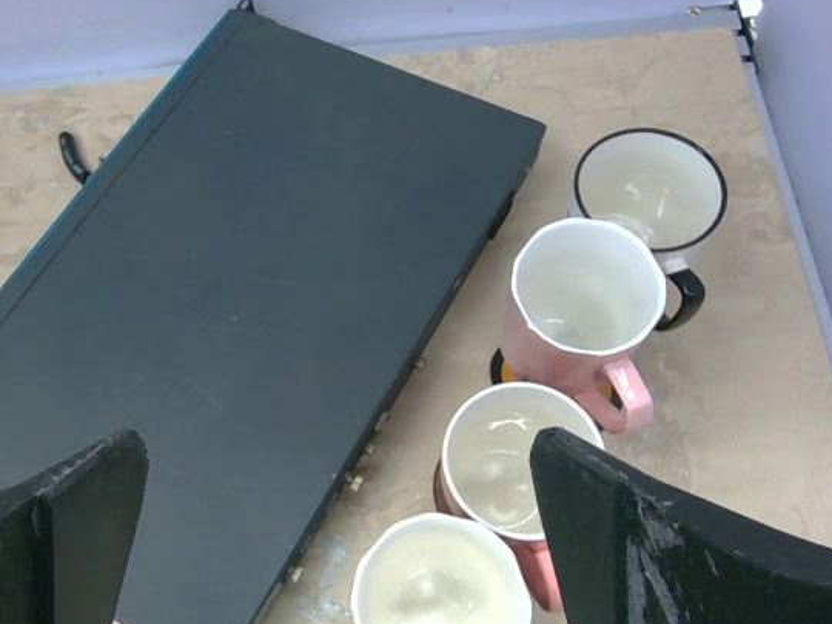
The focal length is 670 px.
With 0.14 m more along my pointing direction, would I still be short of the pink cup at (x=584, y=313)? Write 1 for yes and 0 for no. 1
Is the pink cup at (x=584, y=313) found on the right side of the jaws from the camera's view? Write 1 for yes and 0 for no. 1
